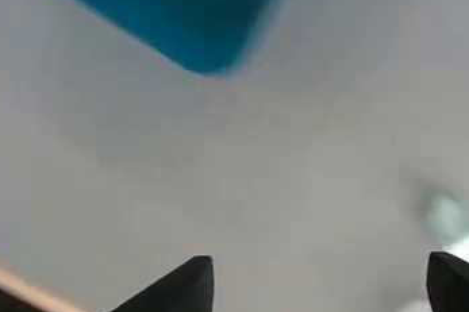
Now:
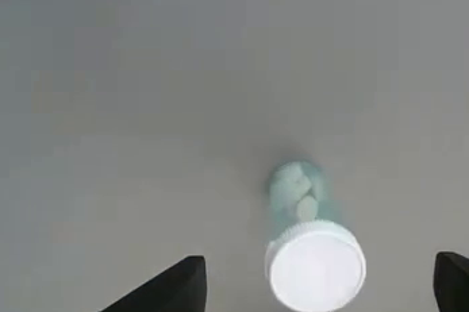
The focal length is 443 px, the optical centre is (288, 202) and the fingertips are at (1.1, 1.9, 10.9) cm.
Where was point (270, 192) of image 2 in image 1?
[428, 218]
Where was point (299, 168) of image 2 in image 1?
[448, 203]
